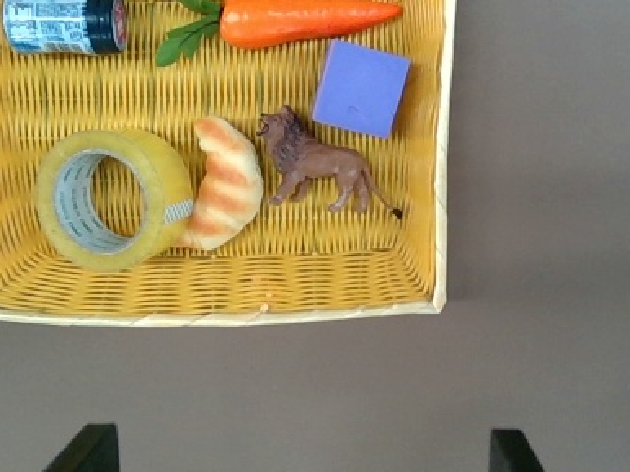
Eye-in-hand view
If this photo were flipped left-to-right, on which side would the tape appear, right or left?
right
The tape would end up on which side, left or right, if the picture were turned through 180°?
right
